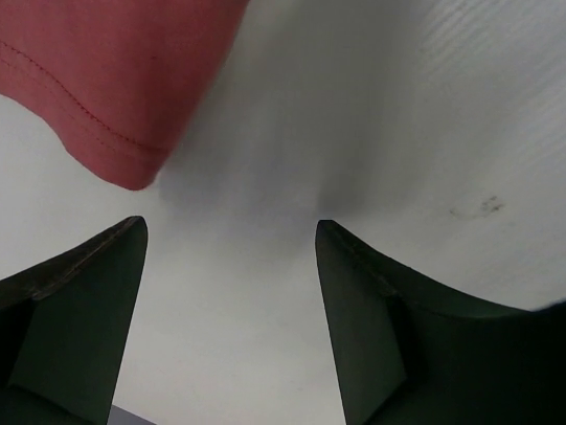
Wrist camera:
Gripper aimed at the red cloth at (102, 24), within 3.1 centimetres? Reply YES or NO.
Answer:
NO
